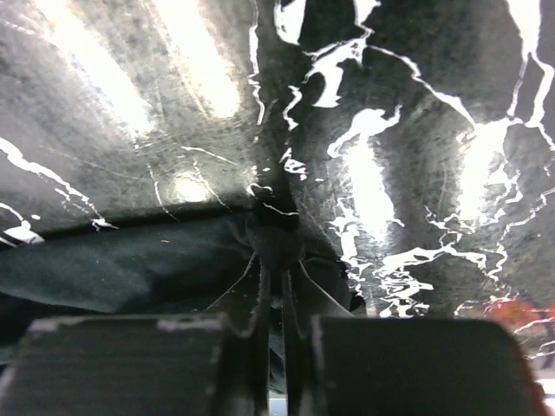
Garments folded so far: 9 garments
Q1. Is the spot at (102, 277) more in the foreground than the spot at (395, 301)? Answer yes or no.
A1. Yes

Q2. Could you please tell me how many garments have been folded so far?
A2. So far, 9 garments have been folded.

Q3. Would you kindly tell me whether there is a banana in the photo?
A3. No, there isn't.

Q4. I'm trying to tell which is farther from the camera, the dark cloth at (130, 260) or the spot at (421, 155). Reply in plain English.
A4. The dark cloth at (130, 260), I'd say.

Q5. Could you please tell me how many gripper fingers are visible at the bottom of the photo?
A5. Two

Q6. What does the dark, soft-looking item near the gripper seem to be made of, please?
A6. It seems to be made of fabric.

